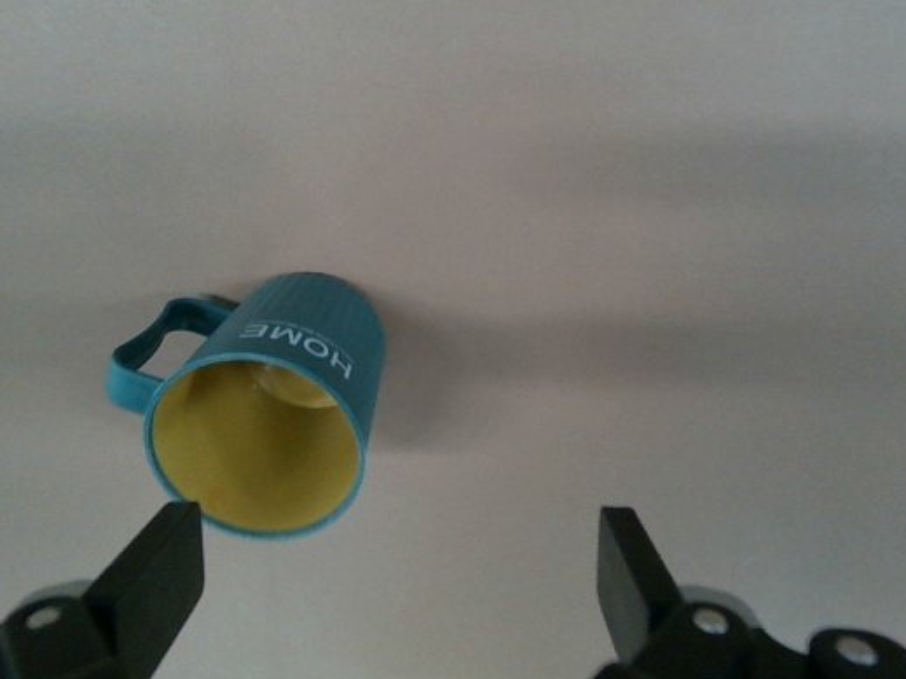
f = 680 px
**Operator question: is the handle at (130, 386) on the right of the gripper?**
No.

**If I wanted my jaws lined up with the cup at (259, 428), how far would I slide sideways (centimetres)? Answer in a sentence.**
The side offset from the fingertips to the cup at (259, 428) works out to 7.9 centimetres left.

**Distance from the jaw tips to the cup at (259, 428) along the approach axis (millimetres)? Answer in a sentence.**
The forward distance from the fingertips along the gripper's axis to the cup at (259, 428) is 156 millimetres.

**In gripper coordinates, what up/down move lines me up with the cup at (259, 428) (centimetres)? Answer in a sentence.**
The TCP, moving up or down in the gripper frame to center on the cup at (259, 428), needs to go 3.2 centimetres down.

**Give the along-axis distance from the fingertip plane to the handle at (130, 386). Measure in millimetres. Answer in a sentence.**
The remaining forward travel before the fingers are even with the handle at (130, 386) is 95 millimetres.

